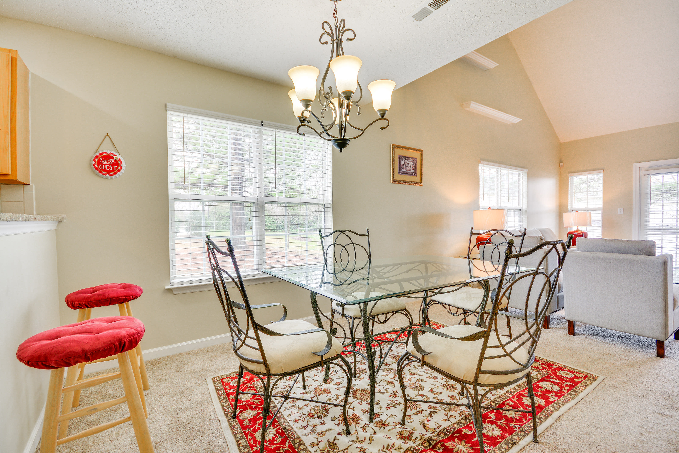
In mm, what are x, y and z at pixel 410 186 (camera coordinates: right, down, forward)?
(913, -510, 3908)

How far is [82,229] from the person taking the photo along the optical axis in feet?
7.09

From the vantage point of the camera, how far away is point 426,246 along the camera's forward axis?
4.10 meters

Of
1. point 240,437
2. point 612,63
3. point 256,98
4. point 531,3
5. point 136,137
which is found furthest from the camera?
point 612,63

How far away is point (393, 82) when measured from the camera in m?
1.78

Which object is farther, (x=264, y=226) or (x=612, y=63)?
(x=612, y=63)

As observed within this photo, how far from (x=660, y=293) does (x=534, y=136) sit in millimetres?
4216

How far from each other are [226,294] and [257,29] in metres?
1.88

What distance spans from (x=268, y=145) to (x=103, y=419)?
2271 millimetres

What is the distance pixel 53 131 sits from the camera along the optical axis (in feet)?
6.79

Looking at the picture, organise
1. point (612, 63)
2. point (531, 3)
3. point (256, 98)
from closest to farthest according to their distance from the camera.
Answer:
point (531, 3)
point (256, 98)
point (612, 63)

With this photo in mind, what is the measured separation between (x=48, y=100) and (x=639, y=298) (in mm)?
4583

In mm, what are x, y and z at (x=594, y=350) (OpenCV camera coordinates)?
(2098, 1019, 2510)

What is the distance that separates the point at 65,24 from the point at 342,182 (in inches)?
95.6

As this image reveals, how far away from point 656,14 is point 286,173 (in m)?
5.39

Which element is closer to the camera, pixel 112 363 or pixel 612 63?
pixel 112 363

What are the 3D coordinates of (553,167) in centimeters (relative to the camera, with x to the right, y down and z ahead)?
(432, -118, 616)

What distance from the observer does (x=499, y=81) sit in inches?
203

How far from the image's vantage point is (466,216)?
182 inches

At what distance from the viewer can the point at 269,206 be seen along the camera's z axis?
2914 mm

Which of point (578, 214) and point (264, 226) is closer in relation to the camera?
point (264, 226)

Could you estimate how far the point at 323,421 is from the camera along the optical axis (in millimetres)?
1629

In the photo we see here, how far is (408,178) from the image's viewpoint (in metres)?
3.87
